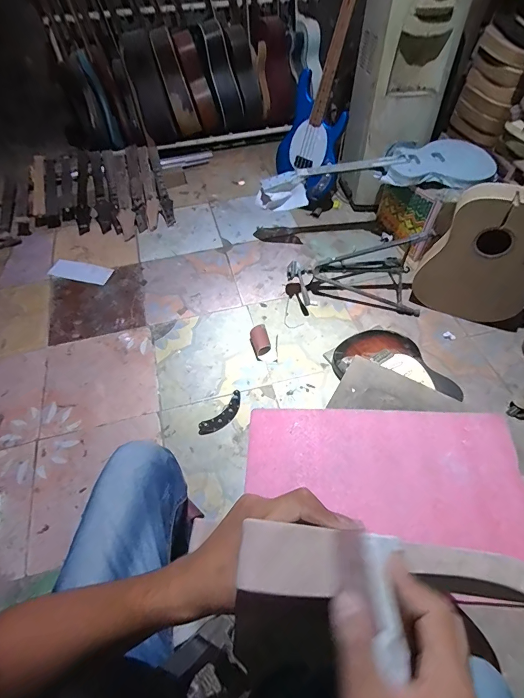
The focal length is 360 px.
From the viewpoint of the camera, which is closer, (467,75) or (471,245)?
(471,245)

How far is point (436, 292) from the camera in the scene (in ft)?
4.620

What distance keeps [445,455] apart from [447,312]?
35.06 inches

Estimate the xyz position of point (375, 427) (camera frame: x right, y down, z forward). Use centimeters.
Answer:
(23.8, 16.5, 75.7)

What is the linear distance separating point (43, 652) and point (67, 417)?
1.048 metres

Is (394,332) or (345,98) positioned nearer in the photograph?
(394,332)

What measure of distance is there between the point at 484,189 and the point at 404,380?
72.6 centimetres

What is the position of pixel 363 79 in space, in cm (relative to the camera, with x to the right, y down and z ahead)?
(43.1, -114.4, 153.3)

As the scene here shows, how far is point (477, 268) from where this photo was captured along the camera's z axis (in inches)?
49.10

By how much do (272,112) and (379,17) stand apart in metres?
0.910

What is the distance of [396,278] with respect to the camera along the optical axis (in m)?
1.503

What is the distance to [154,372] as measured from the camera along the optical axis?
1348 mm

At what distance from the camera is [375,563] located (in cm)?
25.5

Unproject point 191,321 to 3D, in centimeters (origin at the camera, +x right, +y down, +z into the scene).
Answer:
(-29.0, -11.2, 147.7)

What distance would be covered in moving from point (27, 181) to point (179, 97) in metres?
0.925

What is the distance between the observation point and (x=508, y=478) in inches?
27.13

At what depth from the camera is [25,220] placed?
1803 mm

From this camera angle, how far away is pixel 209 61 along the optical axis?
76.06 inches

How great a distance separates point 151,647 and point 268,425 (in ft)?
1.375

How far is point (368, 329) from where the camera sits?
142.5 cm

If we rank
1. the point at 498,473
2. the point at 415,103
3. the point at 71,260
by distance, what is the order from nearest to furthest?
the point at 498,473 → the point at 415,103 → the point at 71,260

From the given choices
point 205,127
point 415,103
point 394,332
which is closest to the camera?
point 394,332

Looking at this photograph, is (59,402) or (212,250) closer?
(59,402)
